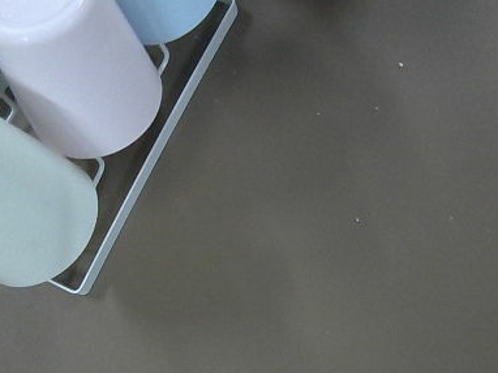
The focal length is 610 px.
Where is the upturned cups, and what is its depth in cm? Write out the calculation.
Position in the image: (64, 50)
Opposite edges: (9, 85), (125, 16)
Apparent span = sqrt((125 - 9)^2 + (85 - 16)^2) = 135 px
Physical span: about 6.4 cm
Distance from the camera = focal length * physical span / apparent span = 610 * 6.4 / 135 = 28.9 cm
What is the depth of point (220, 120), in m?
0.42
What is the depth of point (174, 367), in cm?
39.0
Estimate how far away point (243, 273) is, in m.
0.40
